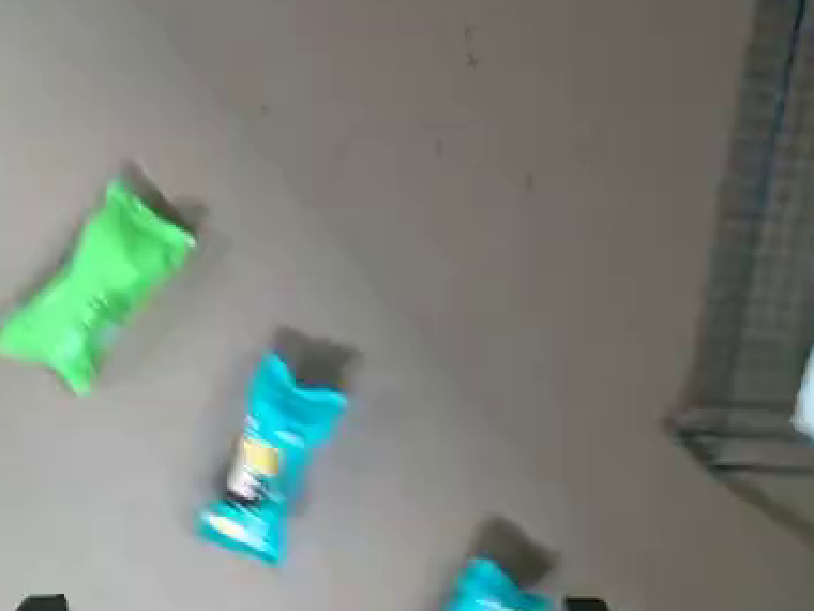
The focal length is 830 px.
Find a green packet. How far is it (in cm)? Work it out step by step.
Position in the image: (129, 251)
Opposite edges: (40, 363), (154, 210)
Span in the image = √((154 - 40)² + (363 - 210)²) = 191 px
Physical span ≈ 11.7 cm
Depth = focal length · physical span / span in the image = 830 · 11.7 / 191 = 50.8 cm
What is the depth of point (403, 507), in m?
0.53
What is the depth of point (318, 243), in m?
0.49
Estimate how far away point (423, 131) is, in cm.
47.3
